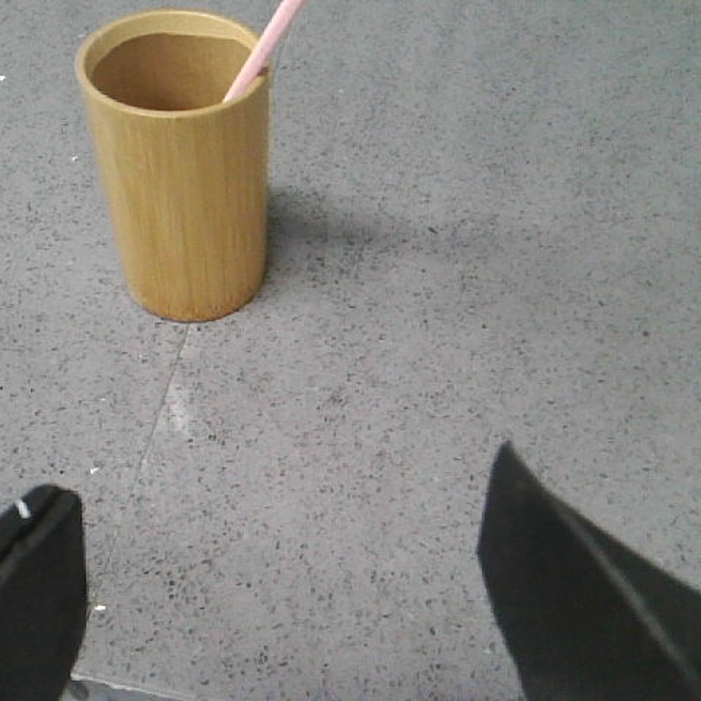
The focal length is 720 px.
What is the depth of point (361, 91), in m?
0.512
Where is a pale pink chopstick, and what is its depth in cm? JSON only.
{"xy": [276, 28], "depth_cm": 28.2}
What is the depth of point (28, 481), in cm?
32.9
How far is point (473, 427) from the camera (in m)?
0.345
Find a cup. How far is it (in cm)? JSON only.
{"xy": [183, 154], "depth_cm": 29.7}
